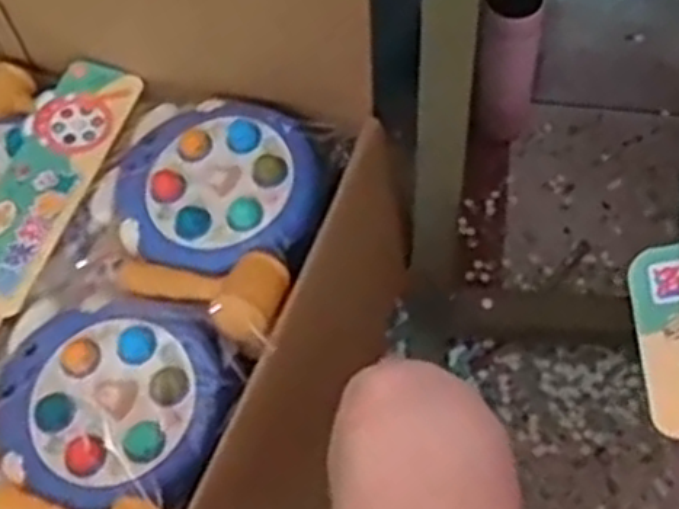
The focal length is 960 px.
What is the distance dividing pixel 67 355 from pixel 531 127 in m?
0.64

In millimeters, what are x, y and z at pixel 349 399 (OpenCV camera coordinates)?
(6, 74, 505)

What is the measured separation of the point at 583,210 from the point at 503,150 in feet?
0.38

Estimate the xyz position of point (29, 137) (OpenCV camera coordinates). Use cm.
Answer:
(-25.5, -9.7, 80.6)

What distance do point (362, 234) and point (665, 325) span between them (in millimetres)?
514

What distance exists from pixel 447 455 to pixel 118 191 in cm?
38.5

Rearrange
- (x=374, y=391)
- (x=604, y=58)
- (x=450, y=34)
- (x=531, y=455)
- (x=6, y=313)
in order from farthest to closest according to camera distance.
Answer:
(x=604, y=58) → (x=531, y=455) → (x=6, y=313) → (x=450, y=34) → (x=374, y=391)

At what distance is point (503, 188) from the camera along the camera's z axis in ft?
3.59

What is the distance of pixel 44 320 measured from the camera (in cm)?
73.2

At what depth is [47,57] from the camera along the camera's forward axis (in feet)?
2.87

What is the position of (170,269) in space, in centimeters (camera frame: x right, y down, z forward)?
(-12.3, 1.1, 71.9)

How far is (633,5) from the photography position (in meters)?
1.22

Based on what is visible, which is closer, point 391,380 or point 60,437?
point 391,380

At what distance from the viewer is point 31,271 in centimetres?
74.8

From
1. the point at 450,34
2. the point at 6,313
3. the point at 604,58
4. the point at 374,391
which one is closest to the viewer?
the point at 374,391

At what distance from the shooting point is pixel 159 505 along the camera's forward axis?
630 millimetres

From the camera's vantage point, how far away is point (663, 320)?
1.022 ft

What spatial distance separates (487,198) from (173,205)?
463 mm

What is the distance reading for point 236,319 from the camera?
667 millimetres

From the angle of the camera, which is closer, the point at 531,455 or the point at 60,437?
the point at 60,437

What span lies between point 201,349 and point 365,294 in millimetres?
216

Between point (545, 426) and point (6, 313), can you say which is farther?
point (545, 426)

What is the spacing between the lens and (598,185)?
1.09 meters
